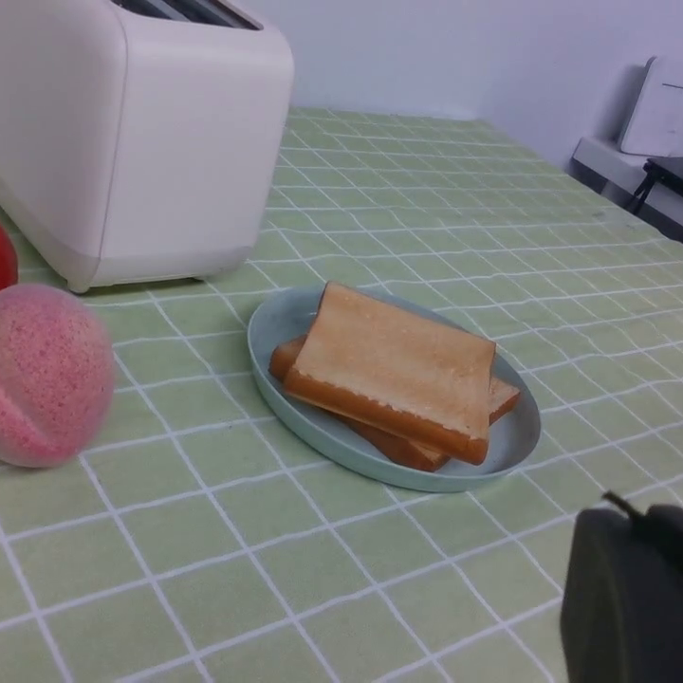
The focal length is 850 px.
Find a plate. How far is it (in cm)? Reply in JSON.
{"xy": [280, 321], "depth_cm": 54.5}
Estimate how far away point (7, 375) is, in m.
0.351
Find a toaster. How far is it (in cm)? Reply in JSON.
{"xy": [111, 101], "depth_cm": 43.4}
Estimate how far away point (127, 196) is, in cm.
46.7
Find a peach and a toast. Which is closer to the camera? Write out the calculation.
Peach: at (18, 361), depth ≈ 35.0 cm
Toast: at (390, 368), depth ≈ 48.7 cm
Depths: 35.0 < 48.7
Closer: peach
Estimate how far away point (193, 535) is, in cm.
38.3
